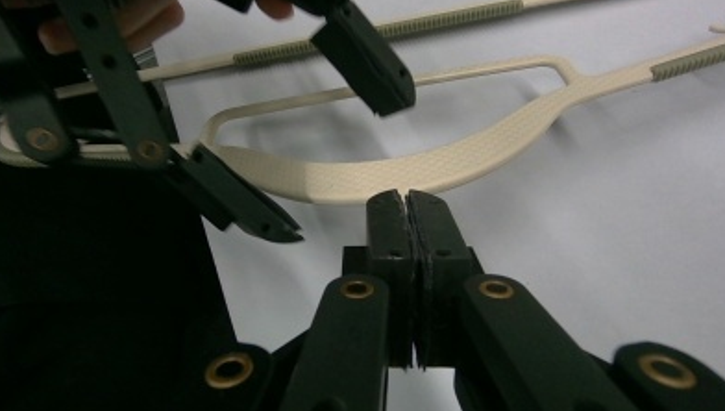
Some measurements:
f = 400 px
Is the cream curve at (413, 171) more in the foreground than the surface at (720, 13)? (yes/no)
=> yes
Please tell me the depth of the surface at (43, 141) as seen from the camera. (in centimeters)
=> 10 cm or so.
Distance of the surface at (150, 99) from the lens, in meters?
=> 0.11 m.
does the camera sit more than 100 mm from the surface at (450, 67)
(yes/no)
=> yes
